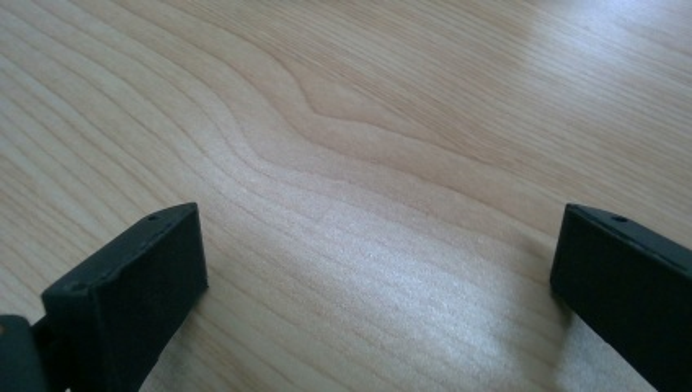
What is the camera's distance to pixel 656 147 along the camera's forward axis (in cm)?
12.1

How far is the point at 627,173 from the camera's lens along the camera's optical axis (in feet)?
0.385

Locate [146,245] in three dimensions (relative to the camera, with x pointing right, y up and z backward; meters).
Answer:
(-0.037, -0.009, -0.065)

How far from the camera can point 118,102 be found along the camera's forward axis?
0.126 metres

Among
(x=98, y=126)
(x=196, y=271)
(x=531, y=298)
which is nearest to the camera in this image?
(x=196, y=271)

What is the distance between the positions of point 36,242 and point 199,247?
64 millimetres

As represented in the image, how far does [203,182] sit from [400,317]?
0.241 feet

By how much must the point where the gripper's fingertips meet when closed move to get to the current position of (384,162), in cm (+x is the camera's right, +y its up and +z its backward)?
(0.4, 1.7, -0.5)

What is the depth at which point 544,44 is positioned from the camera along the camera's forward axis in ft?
0.456

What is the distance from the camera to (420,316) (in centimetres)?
9.9

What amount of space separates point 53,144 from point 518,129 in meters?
0.160

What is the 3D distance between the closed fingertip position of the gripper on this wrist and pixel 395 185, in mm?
12

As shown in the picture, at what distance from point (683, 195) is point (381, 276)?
0.103m

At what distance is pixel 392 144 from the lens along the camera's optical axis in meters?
0.120

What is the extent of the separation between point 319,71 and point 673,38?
0.141 m

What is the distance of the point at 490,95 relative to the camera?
0.129m

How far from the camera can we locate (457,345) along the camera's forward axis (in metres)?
0.097

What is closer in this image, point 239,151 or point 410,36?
point 239,151

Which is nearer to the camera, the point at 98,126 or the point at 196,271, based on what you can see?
the point at 196,271

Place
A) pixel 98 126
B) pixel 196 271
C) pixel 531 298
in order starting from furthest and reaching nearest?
1. pixel 98 126
2. pixel 531 298
3. pixel 196 271

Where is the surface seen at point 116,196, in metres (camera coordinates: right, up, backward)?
(-0.072, 0.000, -0.111)

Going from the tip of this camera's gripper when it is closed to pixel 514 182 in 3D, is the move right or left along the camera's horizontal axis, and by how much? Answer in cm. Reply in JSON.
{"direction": "right", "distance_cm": 4.7}

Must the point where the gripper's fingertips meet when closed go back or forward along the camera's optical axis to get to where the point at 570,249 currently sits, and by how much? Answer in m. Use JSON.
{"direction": "back", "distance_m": 0.031}

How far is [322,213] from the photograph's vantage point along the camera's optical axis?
111 millimetres

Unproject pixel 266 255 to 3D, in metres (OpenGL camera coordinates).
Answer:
(-0.023, -0.018, -0.105)

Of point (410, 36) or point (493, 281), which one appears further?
point (410, 36)

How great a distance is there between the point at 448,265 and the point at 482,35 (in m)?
0.094
